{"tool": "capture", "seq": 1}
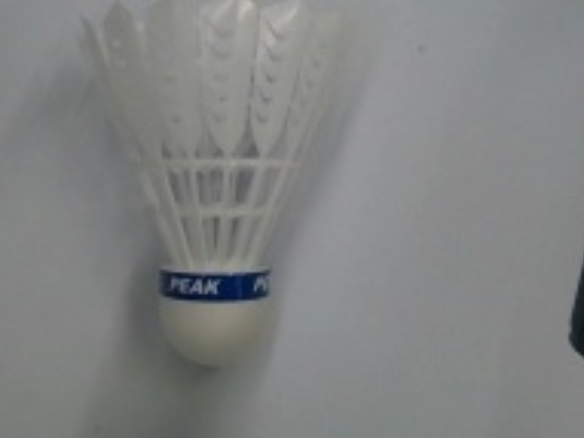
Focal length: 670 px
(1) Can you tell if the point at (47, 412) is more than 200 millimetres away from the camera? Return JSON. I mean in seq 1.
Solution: {"result": false}
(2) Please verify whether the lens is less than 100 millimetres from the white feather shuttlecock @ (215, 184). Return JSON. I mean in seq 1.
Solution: {"result": false}
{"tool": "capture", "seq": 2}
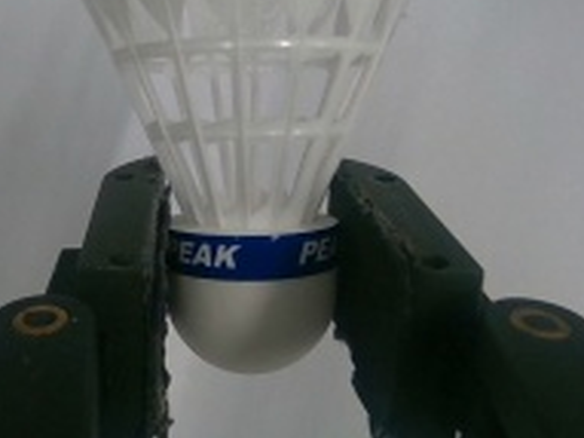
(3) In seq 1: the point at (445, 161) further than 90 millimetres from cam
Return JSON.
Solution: {"result": true}
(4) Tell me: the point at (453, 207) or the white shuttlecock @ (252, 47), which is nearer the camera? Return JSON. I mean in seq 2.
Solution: {"result": "white shuttlecock @ (252, 47)"}
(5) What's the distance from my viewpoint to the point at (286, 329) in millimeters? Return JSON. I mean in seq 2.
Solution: {"result_mm": 84}
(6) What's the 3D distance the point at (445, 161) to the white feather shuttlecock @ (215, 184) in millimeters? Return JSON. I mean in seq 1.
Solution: {"result_mm": 76}
